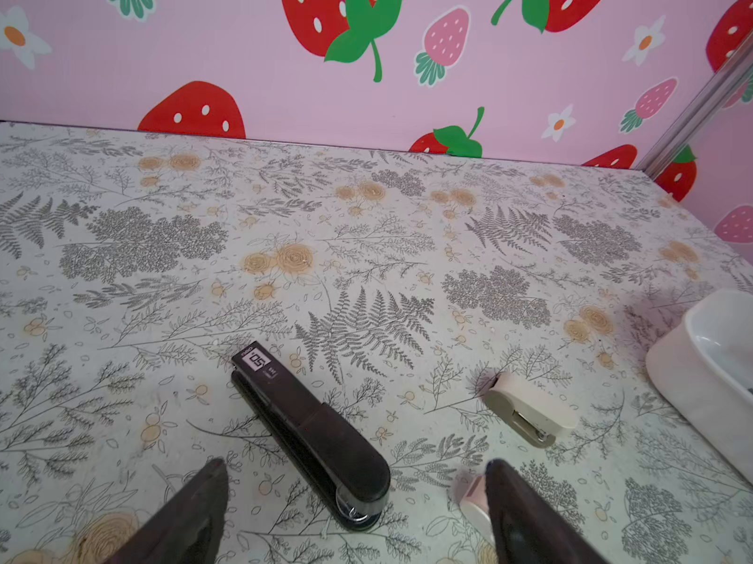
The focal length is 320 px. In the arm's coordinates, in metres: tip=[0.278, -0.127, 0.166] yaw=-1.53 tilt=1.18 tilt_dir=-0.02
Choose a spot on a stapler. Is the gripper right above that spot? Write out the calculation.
Stapler: pixel (332, 455)
Where the gripper would land: (320, 538)
Error right in the image ≈ 0.000 m
Error up in the image ≈ 0.034 m
Image right, in the arm's axes = (cos(yaw), sin(yaw)) = (cos(-1.53), sin(-1.53)) = (0.041, -0.999)
Image up, in the arm's axes = (-sin(yaw), cos(yaw)) = (0.999, 0.041)
Move = error right × image right + error up × image up = 0.000 × (0.041, -0.999) + 0.034 × (0.999, 0.041) = (0.034, 0.001) m
Goal = tip + move = (0.278, -0.127) + (0.034, 0.001) = (0.312, -0.126) m
Distance to move = √(0.034² + 0.001²) = 0.034 m
Lined up (within 0.02 m)? 0.034 ≥ 0.02, so no
